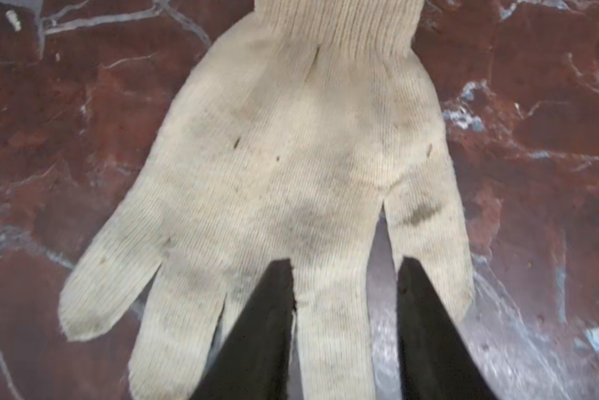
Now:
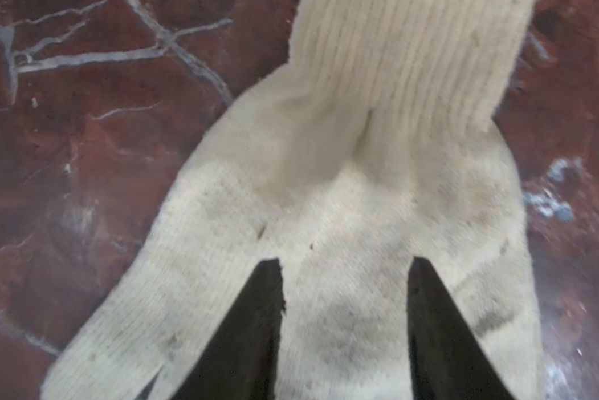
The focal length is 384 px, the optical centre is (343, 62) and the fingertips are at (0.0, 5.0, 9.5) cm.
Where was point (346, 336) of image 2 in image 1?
[308, 230]
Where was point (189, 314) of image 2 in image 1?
[181, 219]
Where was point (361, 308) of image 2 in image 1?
[318, 208]
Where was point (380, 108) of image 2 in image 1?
[325, 43]
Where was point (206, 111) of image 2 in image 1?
[193, 57]
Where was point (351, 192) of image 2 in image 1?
[307, 113]
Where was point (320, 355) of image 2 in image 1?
[287, 246]
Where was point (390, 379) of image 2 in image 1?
[344, 260]
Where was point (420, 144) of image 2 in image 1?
[357, 68]
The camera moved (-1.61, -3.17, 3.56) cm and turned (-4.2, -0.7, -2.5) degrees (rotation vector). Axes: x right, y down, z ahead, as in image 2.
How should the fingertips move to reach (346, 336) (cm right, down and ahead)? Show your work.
Same point in image 1: (308, 230)
Lens distortion: small
Without the rotation = (308, 230) rotated by (4.2, 0.7, 2.5) degrees = (307, 196)
Parallax in y = 196 - 336 = -140 px
Pixels from centre = 196 - 62 = 134 px
Depth = (focal length * move down - pixels from centre * move ahead) / parallax = (384 * (-3.17) - 134 * 3.56) / (-140) = (-1217.28 - 477.04) / (-140) = -1694.32 / (-140) = 12.1 cm
Right of the camera ~ 0.1 cm
Down from the camera ~ 8.1 cm
From the fingertips = (right, down, depth) - fingertips = (0.1, 8.1, 12.1) - (0.0, 5.0, 9.5) = (0.1, 3.1, 2.6) cm
Would the fingertips close on that exact spot? no
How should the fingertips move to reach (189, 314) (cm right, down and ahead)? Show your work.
Same point in image 1: (181, 219)
Lens distortion: small
Without the rotation = (181, 219) rotated by (4.2, 0.7, 2.5) degrees = (185, 180)
Parallax in y = 180 - 314 = -134 px
Pixels from centre = 180 - 62 = 118 px
Depth = (focal length * move down - pixels from centre * move ahead) / parallax = (384 * (-3.17) - 118 * 3.56) / (-134) = (-1217.28 - 420.08) / (-134) = -1637.36 / (-134) = 12.2 cm
Right of the camera ~ -4.9 cm
Down from the camera ~ 7.5 cm
From the fingertips = (right, down, depth) - fingertips = (-4.9, 7.5, 12.2) - (0.0, 5.0, 9.5) = (-4.9, 2.5, 2.7) cm
Would the fingertips close on that exact spot? no
